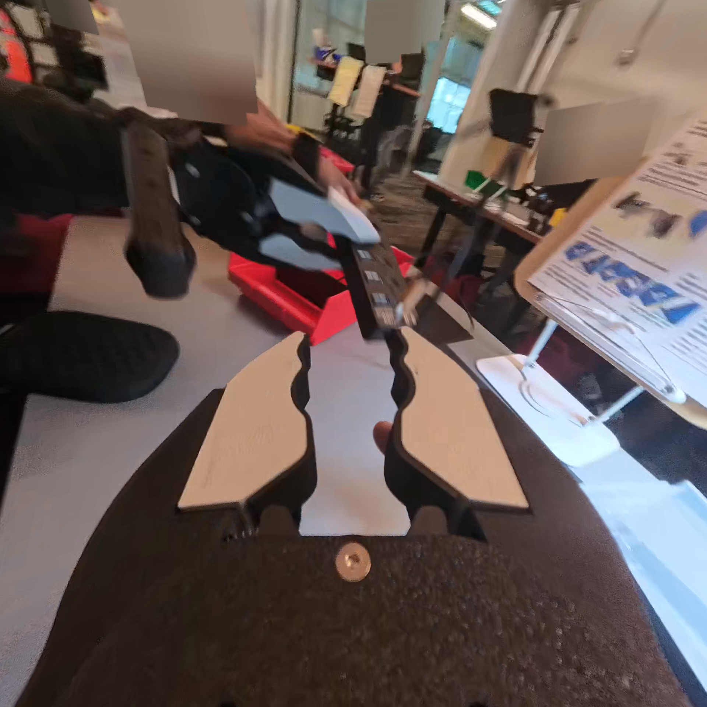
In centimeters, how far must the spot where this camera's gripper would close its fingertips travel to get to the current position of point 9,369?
40.2

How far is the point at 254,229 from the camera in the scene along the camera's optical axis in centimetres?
23.5

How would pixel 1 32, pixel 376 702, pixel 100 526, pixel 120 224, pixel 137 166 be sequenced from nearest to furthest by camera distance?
pixel 376 702
pixel 100 526
pixel 137 166
pixel 120 224
pixel 1 32

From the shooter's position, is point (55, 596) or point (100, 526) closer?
point (100, 526)

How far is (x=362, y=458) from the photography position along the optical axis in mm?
362

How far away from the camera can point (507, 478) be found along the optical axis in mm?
67

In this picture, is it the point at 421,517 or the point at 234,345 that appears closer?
the point at 421,517

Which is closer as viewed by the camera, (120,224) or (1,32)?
(120,224)

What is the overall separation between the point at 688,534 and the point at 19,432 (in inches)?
27.77

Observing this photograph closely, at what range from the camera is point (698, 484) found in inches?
58.39

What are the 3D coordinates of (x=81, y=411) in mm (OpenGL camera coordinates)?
(-293, -62, -319)

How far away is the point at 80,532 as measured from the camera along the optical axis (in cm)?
24.7

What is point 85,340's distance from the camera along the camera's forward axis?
1.191ft

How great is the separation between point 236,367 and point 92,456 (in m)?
0.18

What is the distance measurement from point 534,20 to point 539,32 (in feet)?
0.61

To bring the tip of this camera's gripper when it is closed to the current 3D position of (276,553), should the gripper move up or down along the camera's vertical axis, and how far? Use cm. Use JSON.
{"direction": "down", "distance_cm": 4.2}

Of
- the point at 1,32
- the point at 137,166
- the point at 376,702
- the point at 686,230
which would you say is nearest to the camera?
the point at 376,702

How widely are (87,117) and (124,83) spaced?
1.24 m

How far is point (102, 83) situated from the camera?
2.44m

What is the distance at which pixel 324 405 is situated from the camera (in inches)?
16.10

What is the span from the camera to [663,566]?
0.35 meters

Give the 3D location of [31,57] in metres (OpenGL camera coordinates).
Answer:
(-2.806, 2.585, -2.588)

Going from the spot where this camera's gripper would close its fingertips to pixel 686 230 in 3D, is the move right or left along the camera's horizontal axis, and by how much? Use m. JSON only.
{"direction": "right", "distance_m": 0.414}

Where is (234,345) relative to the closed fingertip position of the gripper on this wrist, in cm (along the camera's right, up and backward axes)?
(-18.0, 0.4, -30.4)

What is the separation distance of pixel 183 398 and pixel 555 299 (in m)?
0.54

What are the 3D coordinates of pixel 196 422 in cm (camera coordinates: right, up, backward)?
(-4.3, -1.9, -8.1)

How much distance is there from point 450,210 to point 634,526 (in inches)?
85.28
